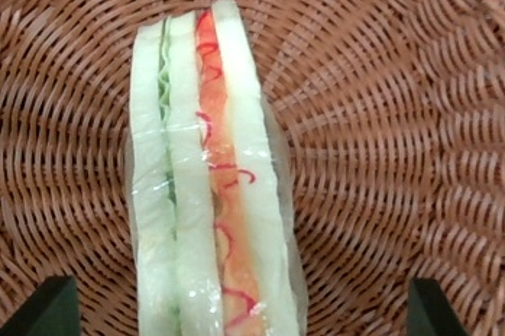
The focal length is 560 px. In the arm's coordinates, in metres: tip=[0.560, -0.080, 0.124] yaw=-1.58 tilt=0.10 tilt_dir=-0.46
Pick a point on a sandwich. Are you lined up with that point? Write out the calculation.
Sandwich: at (206, 231)
Spot straight below the gripper: (247, 284)
Gap right in the image ≈ -0.013 m
Gap up in the image ≈ 0.013 m
Image right, in the arm's axes = (cos(yaw), sin(yaw)) = (cos(-1.58), sin(-1.58)) = (-0.009, -1.000)
Image up, in the arm's axes = (-sin(yaw), cos(yaw)) = (1.000, -0.009)
Move = gap right * image right + gap up * image up = -0.013 * (-0.009, -1.000) + 0.013 * (1.000, -0.009) = (0.013, 0.013) m
Target = tip + move = (0.560, -0.080) + (0.013, 0.013) = (0.573, -0.067) m
Length of the move = sqrt(0.013^2 + 0.013^2) = 0.018 m
Lined up (within 0.02 m)? 0.018 < 0.02, so yes
